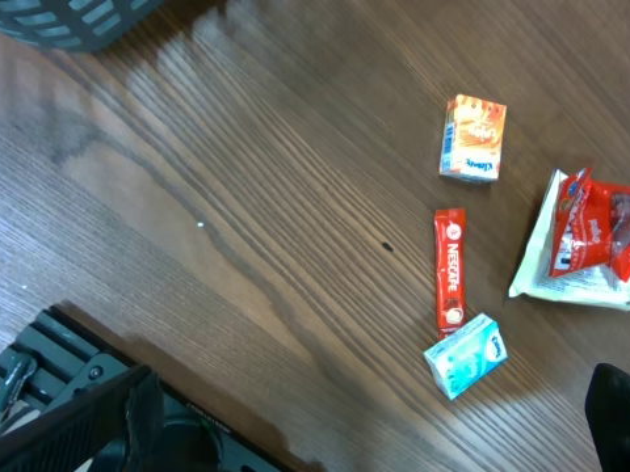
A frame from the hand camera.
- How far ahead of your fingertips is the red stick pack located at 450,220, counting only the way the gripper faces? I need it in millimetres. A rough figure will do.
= 307
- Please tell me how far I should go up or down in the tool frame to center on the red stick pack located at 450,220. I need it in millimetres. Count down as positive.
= +96
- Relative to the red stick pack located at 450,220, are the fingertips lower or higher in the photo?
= lower
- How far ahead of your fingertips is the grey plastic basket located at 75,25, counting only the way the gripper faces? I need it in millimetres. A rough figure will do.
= 229
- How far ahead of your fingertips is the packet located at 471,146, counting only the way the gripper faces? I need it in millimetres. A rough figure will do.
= 323
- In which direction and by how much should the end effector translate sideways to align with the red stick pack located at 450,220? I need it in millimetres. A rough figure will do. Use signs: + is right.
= +74
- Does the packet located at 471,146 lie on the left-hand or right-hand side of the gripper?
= right
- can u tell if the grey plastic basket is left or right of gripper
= left
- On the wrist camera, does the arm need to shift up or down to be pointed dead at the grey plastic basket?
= up
